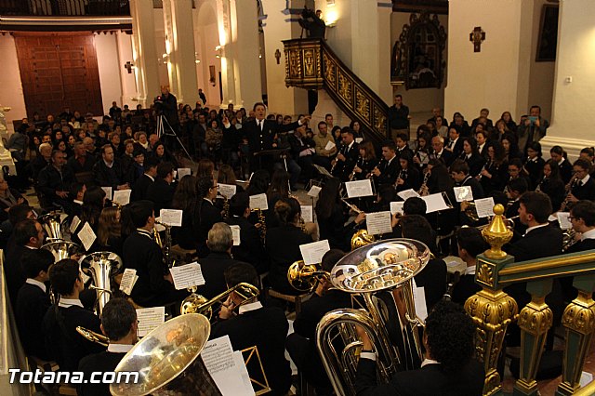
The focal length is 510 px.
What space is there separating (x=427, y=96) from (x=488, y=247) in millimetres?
15620

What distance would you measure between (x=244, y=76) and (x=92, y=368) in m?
13.9

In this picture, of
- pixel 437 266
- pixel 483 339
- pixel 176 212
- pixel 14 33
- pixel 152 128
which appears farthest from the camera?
pixel 14 33

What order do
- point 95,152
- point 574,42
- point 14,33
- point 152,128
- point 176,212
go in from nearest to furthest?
point 176,212 → point 574,42 → point 95,152 → point 152,128 → point 14,33

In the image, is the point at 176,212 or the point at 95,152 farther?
the point at 95,152

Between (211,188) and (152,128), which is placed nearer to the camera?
(211,188)

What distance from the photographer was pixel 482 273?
2541 mm

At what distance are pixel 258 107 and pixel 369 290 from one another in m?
8.40

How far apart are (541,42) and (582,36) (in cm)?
360

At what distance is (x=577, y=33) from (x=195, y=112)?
9.97 metres

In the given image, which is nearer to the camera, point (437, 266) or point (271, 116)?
point (437, 266)

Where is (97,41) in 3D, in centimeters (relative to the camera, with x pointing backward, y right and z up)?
(-2580, -1014, 793)

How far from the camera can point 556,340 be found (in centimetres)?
450

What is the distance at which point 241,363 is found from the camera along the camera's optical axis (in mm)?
2832

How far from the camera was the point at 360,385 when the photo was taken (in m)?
2.47

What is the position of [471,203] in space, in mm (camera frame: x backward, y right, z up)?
(-5898, 2017, -59)

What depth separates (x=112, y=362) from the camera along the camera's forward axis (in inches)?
112

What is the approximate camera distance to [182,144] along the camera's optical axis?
540 inches

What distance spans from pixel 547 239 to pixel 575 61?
20.7 ft

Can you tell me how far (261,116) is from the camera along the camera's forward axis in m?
10.6

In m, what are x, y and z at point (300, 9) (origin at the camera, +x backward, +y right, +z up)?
(-15.98, 0.10, 5.90)

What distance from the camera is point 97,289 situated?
13.6 ft

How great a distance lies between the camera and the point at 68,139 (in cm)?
1180
